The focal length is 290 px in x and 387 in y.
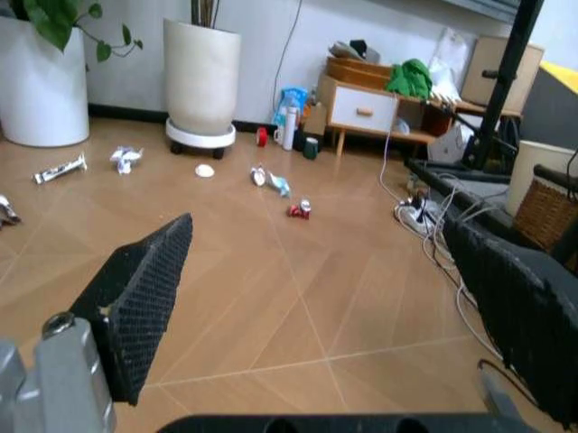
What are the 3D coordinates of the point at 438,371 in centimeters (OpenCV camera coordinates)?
(41.6, 31.4, 77.2)

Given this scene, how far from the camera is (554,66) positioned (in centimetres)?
251.8

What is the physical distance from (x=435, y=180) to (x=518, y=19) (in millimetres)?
844

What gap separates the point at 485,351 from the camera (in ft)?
2.80

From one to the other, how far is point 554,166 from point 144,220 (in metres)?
1.70

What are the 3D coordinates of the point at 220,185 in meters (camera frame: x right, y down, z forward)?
(-0.311, -0.115, 1.408)

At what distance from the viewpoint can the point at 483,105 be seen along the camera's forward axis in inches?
94.59

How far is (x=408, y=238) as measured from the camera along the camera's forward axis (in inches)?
52.32

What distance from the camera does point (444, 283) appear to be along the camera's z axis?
109.9 centimetres

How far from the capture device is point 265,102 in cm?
212.6

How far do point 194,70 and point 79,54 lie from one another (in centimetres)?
56.0

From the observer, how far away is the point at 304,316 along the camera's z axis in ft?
2.78

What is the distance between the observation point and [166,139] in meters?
1.76

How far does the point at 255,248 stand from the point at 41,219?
2.384 ft

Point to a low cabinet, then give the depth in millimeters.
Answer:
(363, 109), 2001 millimeters

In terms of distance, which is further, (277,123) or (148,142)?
(277,123)

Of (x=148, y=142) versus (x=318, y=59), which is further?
(x=318, y=59)

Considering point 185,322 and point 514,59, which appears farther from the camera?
point 514,59
